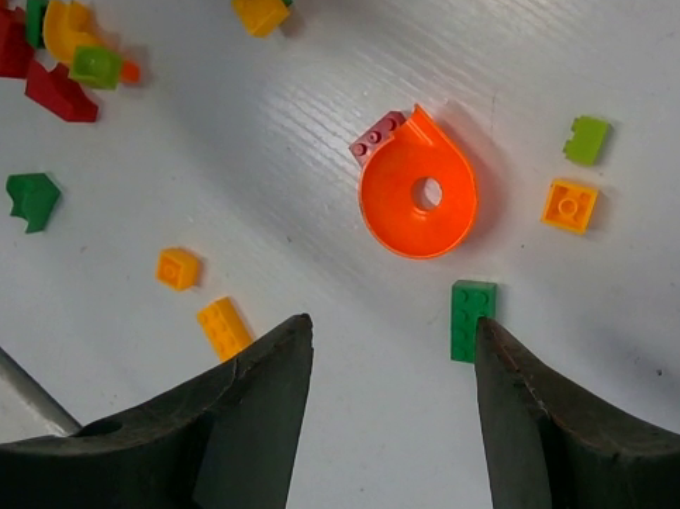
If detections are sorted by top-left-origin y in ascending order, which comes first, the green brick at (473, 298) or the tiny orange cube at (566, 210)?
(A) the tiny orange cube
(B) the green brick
A
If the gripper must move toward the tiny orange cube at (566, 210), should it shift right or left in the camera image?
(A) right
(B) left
A
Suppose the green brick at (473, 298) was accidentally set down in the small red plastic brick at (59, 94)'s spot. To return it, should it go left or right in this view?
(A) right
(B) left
A
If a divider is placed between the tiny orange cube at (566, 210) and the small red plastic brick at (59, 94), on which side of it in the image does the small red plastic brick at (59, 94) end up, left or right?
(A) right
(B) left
B
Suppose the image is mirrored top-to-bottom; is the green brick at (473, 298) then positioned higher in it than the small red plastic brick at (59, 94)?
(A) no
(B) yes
B
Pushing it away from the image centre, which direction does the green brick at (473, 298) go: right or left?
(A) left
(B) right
B
